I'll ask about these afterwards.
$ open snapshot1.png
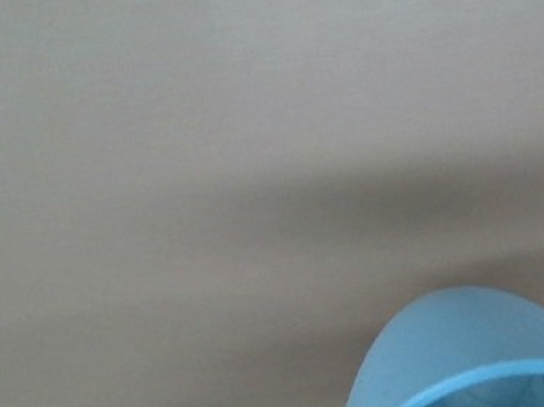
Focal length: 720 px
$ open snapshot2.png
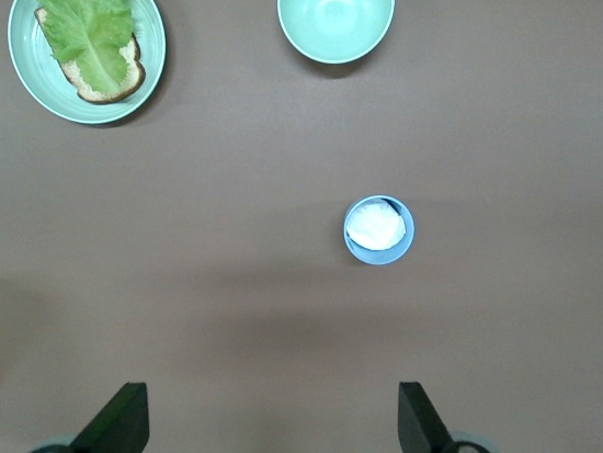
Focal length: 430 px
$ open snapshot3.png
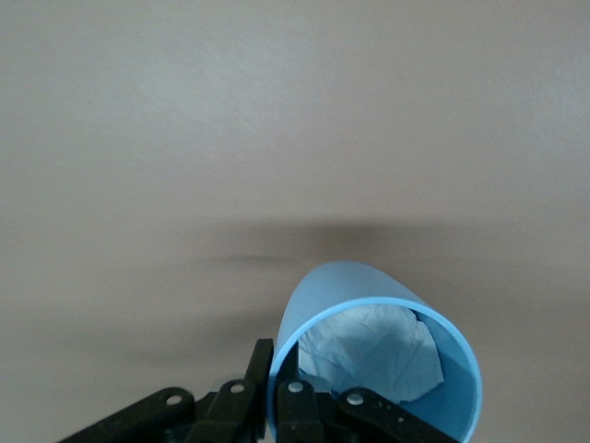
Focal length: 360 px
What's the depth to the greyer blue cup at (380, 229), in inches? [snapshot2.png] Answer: 22.3in.
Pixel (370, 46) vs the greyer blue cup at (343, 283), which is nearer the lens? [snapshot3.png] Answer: The greyer blue cup at (343, 283).
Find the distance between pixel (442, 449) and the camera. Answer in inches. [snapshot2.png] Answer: 4.4in.
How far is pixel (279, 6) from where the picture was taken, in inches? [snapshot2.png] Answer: 19.9in.
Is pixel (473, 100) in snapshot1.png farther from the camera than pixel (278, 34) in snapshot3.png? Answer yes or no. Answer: Yes.
